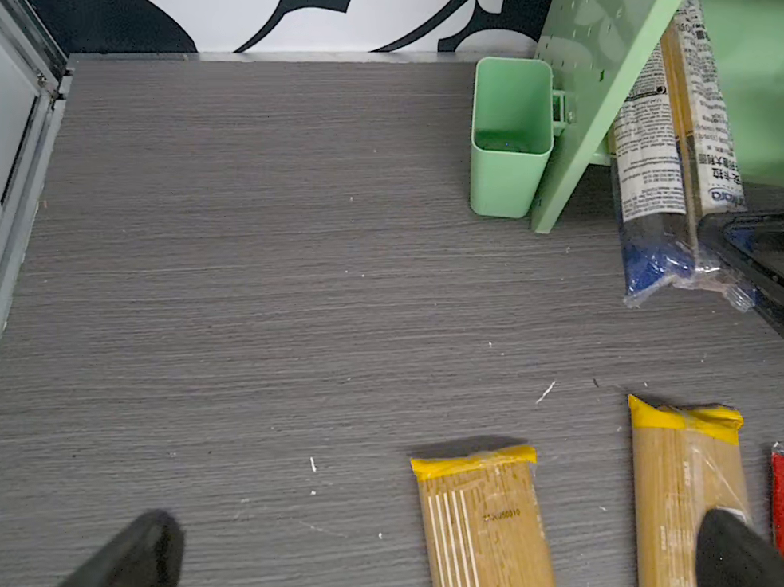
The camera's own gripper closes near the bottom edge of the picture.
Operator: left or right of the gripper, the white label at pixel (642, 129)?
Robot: Right
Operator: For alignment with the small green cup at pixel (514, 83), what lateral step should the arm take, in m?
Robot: Right by 0.078 m
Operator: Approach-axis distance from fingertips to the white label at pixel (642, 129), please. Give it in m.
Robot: 0.295 m
